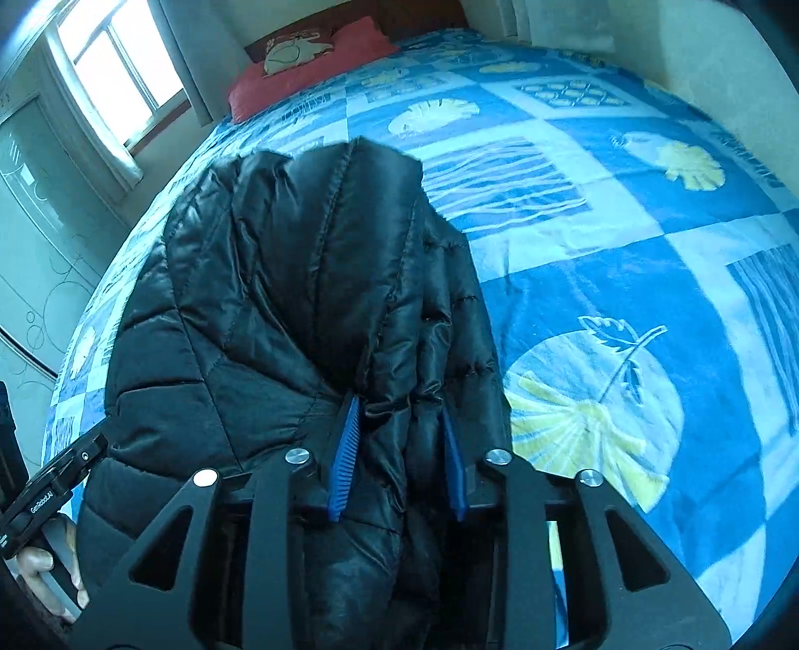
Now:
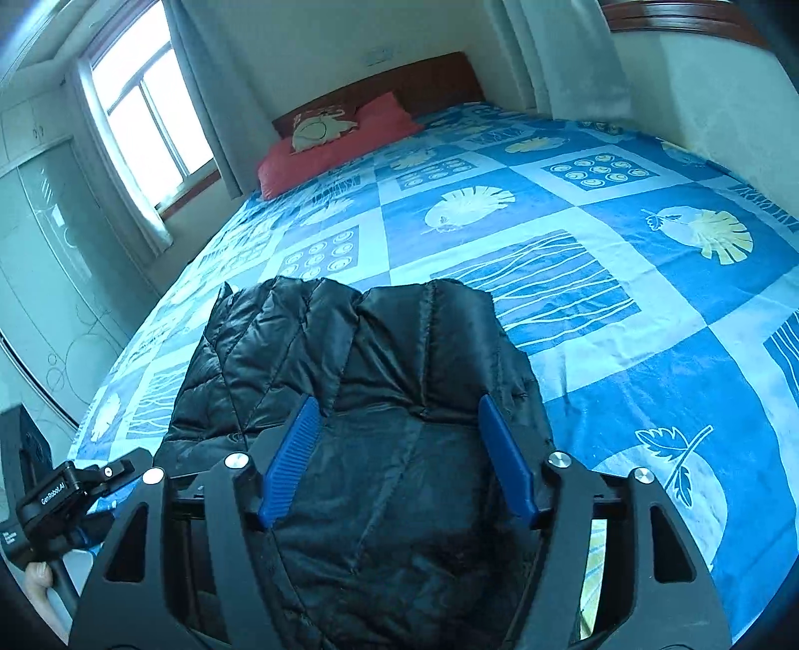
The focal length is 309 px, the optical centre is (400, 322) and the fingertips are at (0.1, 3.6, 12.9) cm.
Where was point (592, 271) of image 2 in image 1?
[546, 172]
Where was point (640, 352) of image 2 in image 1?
[588, 245]
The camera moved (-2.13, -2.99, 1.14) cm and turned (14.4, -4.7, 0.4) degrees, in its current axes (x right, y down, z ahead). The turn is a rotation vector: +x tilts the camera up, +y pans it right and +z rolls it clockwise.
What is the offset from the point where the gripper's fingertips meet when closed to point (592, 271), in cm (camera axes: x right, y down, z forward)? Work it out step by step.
In image 1: (546, 172)
Lens distortion: too large to triangulate
Depth by eye ≈ 23.5 cm
Right of the camera ≈ 17.2 cm
Down from the camera ≈ -4.6 cm
Offset = (right, down, depth) − fingertips = (17.2, -4.6, 23.5) − (0.1, 3.6, 12.9) = (17.1, -8.2, 10.6) cm
Would closing now pinch that exact spot? no
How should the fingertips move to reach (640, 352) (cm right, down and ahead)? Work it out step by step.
In image 1: (588, 245)
Lens distortion: too large to triangulate
Depth by eye ≈ 16.5 cm
Right of the camera ≈ 16.6 cm
Down from the camera ≈ 2.1 cm
Offset = (right, down, depth) − fingertips = (16.6, 2.1, 16.5) − (0.1, 3.6, 12.9) = (16.5, -1.5, 3.6) cm
Would closing now pinch that exact spot? no
